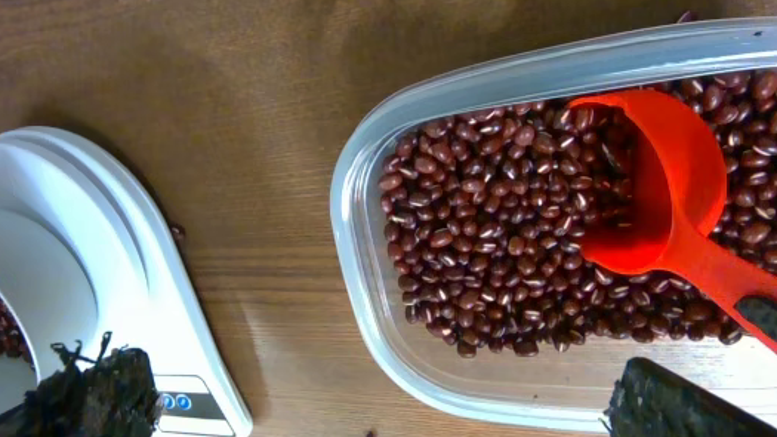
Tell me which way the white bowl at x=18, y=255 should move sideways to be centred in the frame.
Right.
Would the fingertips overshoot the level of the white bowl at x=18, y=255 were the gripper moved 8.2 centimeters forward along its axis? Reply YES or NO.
NO.
